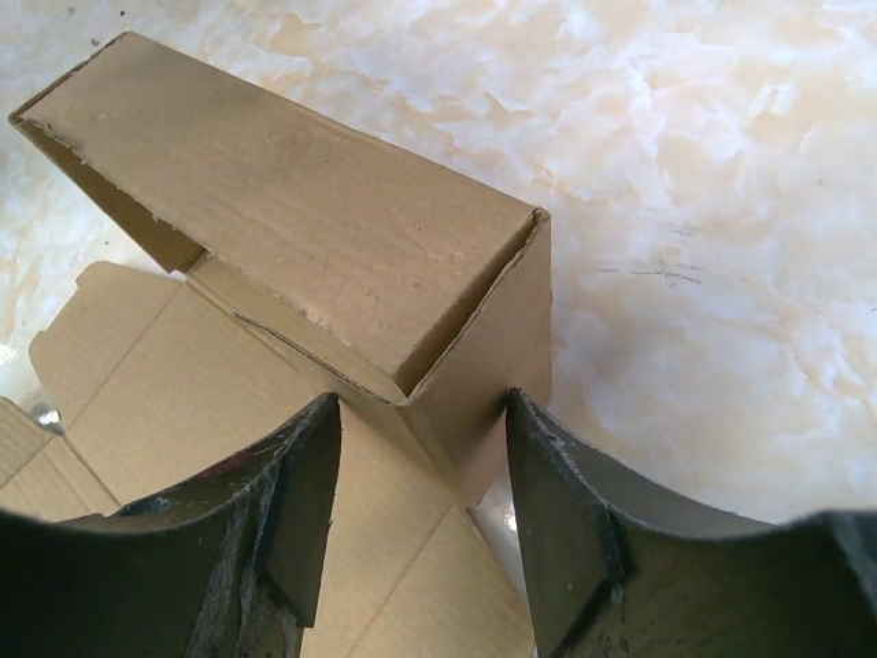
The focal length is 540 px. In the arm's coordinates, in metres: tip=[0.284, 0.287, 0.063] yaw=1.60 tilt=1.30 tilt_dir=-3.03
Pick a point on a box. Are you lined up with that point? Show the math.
Box: at (381, 267)
Going straight down, the gripper lands at: (425, 406)
Offset right in the image ≈ 0.004 m
Offset up in the image ≈ 0.017 m
Image right, in the arm's axes = (cos(yaw), sin(yaw)) = (cos(1.60), sin(1.60)) = (-0.029, 1.000)
Image up, in the arm's axes = (-sin(yaw), cos(yaw)) = (-1.000, -0.029)
Move = offset right · image right + offset up · image up = 0.004 · (-0.029, 1.000) + 0.017 · (-1.000, -0.029) = (-0.017, 0.004) m
New position = tip + move = (0.284, 0.287) + (-0.017, 0.004) = (0.267, 0.291) m
Distance to move = √((-0.017)² + 0.004²) = 0.017 m
Lined up (within 0.02 m)? 0.017 < 0.02, so yes
